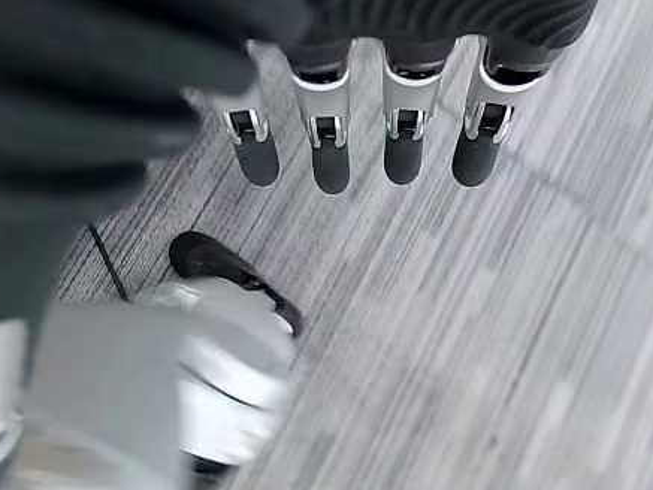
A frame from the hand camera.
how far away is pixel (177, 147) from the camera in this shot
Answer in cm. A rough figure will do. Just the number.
8
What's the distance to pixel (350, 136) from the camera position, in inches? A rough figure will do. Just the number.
26
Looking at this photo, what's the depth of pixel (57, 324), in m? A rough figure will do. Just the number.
0.25
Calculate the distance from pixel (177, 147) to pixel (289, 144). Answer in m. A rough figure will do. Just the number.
0.56
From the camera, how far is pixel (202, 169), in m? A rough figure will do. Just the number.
0.59
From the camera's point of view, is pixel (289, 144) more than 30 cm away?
Yes.
